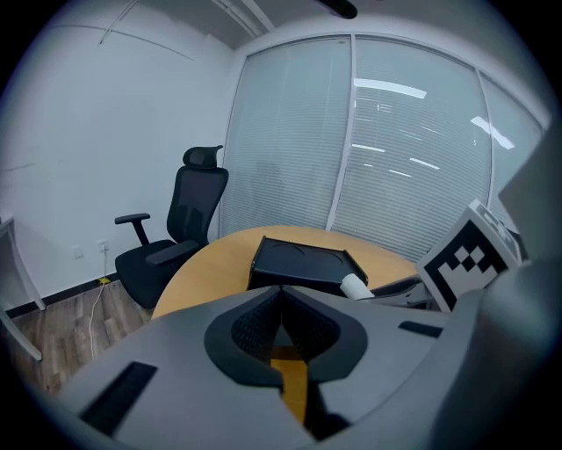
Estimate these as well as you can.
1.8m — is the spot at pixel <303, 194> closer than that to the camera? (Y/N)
Y
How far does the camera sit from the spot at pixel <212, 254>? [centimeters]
35.1
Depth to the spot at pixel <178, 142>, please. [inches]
34.4
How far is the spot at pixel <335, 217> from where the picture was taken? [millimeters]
800
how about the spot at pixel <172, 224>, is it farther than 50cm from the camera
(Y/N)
Y
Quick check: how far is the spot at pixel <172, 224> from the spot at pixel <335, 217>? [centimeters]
112.7
